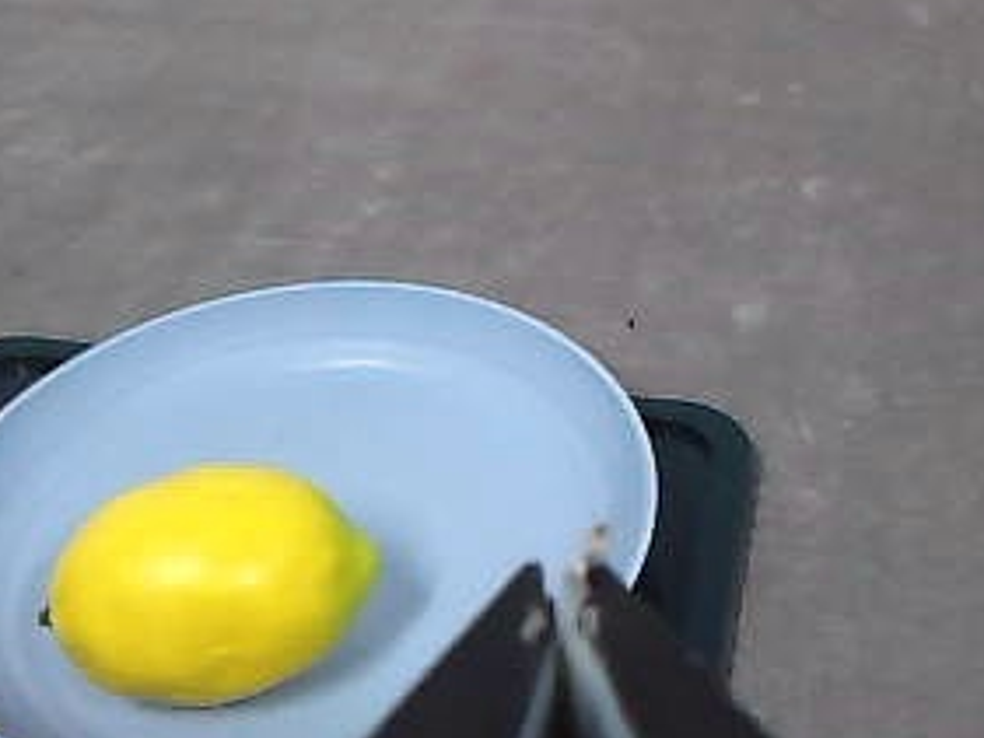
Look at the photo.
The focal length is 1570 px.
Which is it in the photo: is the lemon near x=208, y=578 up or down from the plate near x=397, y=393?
down
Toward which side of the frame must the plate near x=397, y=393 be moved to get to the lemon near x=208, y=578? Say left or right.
left
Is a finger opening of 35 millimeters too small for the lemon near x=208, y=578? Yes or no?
yes
